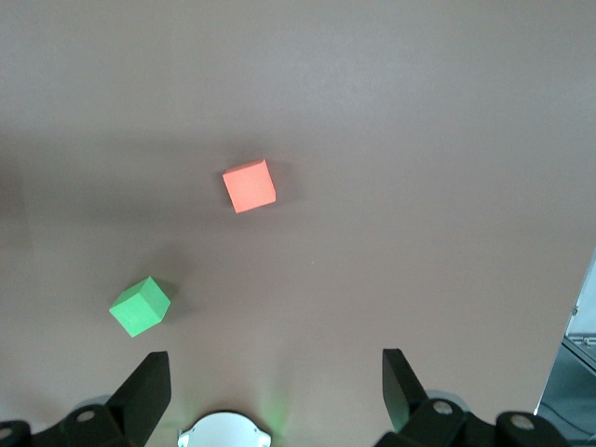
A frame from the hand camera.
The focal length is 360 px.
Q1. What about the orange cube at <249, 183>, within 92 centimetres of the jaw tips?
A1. yes

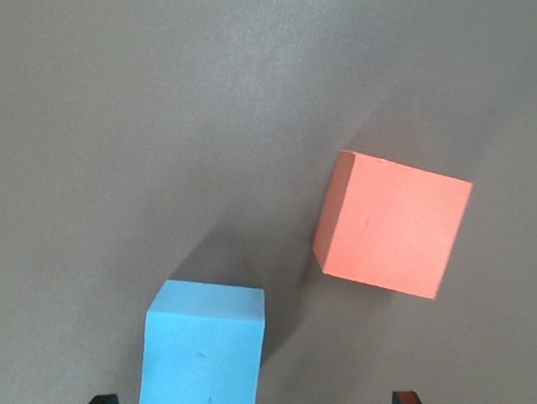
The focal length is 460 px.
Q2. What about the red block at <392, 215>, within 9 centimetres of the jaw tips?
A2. no

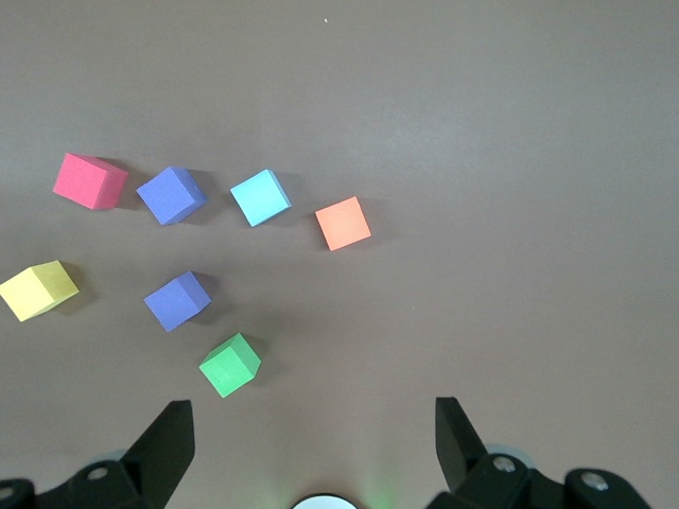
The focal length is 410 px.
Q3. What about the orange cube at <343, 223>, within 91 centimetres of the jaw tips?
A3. yes

